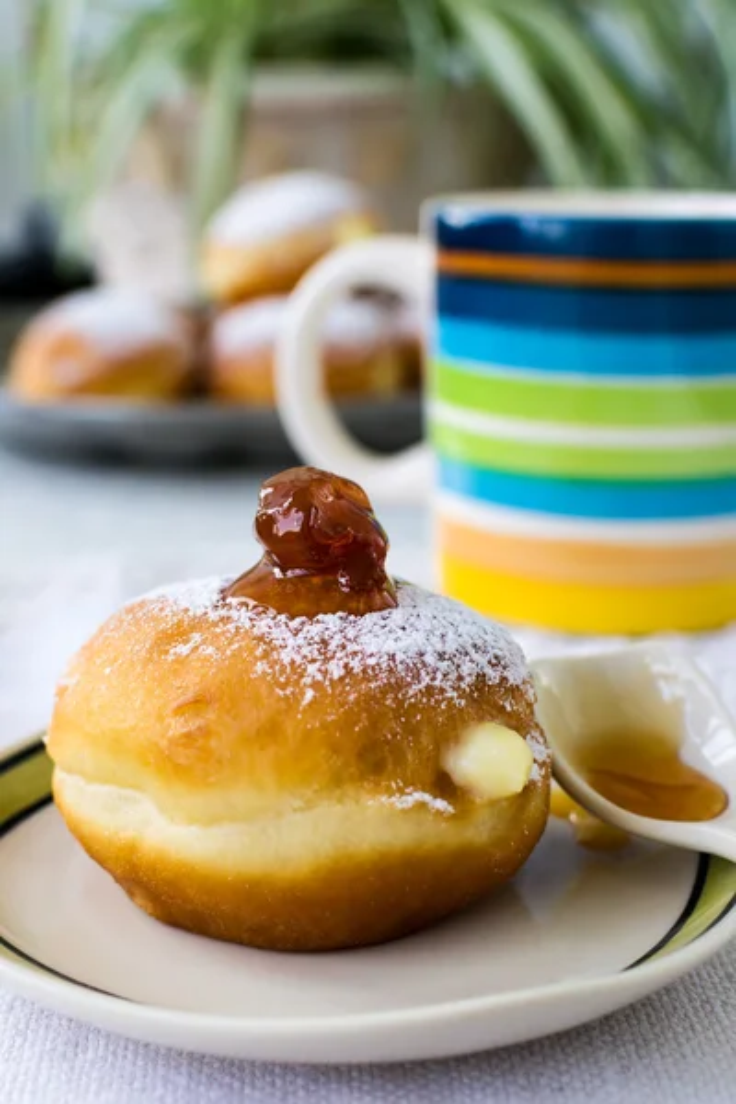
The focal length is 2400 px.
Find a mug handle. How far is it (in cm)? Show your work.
Location: (308, 374)
Endpoints: (345, 473), (352, 241)
Apparent size = √((352 − 345)² + (473 − 241)²) = 232 px
Actual size ≈ 6.8 cm
Depth = focal length × actual size ÷ apparent size = 2400 × 6.8 ÷ 232 = 70.3 cm
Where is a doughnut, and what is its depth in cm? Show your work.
Location: (302, 740)
Endpoints: (48, 736), (545, 747)
Apparent size = √((545 − 48)² + (747 − 736)²) = 497 px
Actual size ≈ 9.0 cm
Depth = focal length × actual size ÷ apparent size = 2400 × 9.0 ÷ 497 = 43.5 cm
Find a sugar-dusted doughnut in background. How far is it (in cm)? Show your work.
Location: (343, 346)
Endpoints: (210, 352), (405, 350)
Apparent size = √((405 − 210)² + (352 − 350)²) = 195 px
Actual size ≈ 6.8 cm
Depth = focal length × actual size ÷ apparent size = 2400 × 6.8 ÷ 195 = 83.7 cm
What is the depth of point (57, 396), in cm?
84.5
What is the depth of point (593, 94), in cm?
103.7
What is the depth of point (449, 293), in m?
0.644
